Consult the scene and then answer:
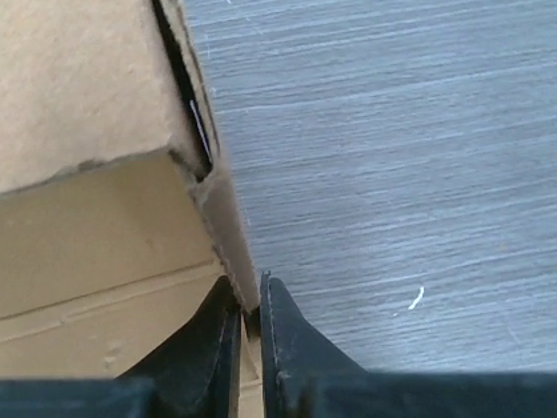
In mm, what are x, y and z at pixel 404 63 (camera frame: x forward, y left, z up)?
(279, -66, 76)

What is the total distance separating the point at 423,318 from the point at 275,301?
140 mm

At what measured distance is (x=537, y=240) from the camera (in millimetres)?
251

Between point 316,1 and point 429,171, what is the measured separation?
4.45 inches

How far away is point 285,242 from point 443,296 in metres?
0.076

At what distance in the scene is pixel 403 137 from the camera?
0.873ft

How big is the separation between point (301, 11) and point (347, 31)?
2.7 cm

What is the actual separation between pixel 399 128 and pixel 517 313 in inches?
4.09

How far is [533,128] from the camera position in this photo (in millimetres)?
268

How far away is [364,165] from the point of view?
26.2cm

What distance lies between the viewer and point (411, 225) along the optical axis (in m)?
0.252

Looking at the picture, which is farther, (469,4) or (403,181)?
(469,4)

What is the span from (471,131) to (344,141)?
0.210 feet

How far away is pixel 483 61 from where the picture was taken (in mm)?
279

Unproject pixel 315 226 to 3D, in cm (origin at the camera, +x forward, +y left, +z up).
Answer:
(25.2, -1.7, -0.9)

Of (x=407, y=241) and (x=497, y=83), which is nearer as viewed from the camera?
(x=407, y=241)

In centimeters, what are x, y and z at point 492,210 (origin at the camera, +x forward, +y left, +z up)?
(25.5, -10.2, -0.1)

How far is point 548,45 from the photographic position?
282 mm

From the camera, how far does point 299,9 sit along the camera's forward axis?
0.289m

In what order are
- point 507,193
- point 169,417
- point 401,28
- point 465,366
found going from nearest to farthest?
point 169,417
point 465,366
point 507,193
point 401,28

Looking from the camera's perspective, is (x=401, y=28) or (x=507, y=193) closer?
(x=507, y=193)

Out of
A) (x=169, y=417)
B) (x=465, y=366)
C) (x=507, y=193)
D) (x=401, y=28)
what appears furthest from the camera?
(x=401, y=28)

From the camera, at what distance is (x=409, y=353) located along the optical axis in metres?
0.235
